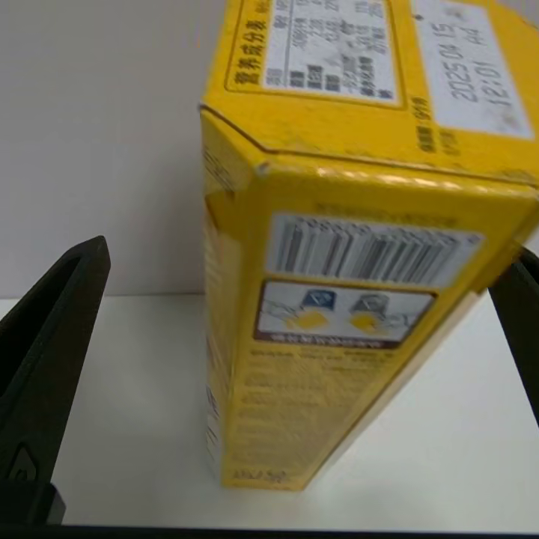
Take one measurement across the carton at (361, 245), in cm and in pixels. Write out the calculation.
Physical size ~ 5.4 cm
Opposite edges: (204, 245), (522, 245)
Apparent size = 522 - 204 = 318 px
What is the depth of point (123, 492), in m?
0.237
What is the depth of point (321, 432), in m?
0.156
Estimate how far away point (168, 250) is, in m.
0.265
